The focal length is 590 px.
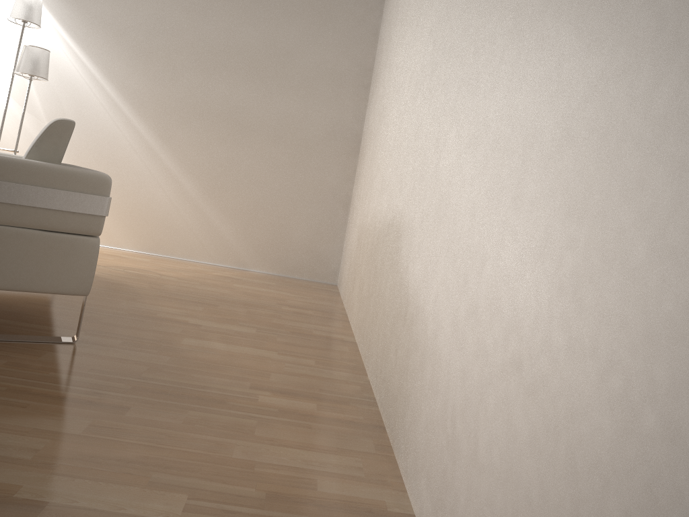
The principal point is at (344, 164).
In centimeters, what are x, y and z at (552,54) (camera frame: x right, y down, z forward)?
(32, -17, 89)

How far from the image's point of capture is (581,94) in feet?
2.51

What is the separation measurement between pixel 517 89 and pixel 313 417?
113 cm

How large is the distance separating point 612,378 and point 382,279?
65.8 inches

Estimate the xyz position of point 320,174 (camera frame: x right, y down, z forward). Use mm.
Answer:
(-187, 77, 4601)

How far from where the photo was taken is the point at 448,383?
1.14 metres

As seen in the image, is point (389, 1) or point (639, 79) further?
point (389, 1)

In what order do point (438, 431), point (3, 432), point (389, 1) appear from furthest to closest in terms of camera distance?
point (389, 1) → point (3, 432) → point (438, 431)

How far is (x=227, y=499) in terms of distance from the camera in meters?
1.15

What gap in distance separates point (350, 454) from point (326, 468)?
0.39 feet

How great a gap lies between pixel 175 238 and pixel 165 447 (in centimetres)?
330

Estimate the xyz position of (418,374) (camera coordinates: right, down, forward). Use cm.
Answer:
(17, 50, 140)

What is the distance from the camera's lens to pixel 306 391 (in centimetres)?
188

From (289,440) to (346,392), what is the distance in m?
0.49

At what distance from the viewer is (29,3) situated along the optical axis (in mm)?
3963

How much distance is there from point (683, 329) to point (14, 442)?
1296 mm

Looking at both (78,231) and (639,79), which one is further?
(78,231)

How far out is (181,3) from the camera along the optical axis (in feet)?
15.2

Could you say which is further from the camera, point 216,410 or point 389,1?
point 389,1

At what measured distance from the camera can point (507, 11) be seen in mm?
1175

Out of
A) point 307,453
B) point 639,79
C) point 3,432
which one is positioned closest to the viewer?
point 639,79

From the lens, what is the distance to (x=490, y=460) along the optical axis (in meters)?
0.86

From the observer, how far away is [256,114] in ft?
15.1
